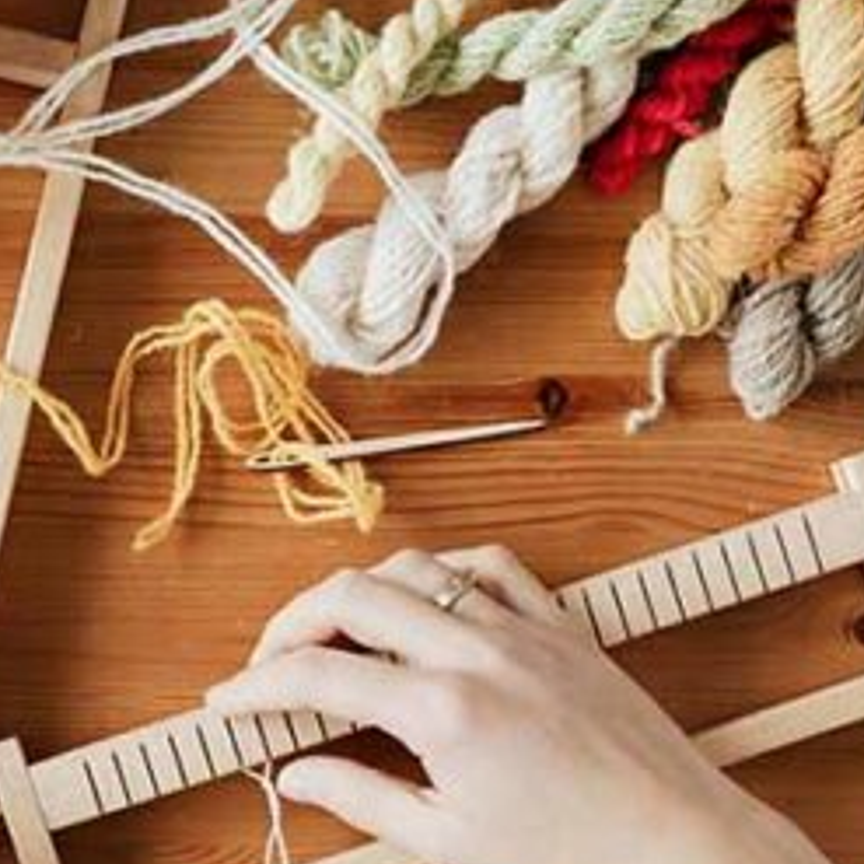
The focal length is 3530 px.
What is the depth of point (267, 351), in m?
1.19
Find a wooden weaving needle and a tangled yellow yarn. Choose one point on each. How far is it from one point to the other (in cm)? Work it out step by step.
Wooden weaving needle: pixel (393, 442), depth ≈ 119.9 cm
Tangled yellow yarn: pixel (201, 344), depth ≈ 120.3 cm
Gap in the image plane ≈ 7.3 cm
Depth gap = 120.3 − 119.9 = 0.4 cm
Total distance = √(gap in the image plane² + depth gap²) = √(7.3² + 0.4²) = 7.3 cm
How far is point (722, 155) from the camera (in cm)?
117.3
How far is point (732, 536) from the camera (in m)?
1.18
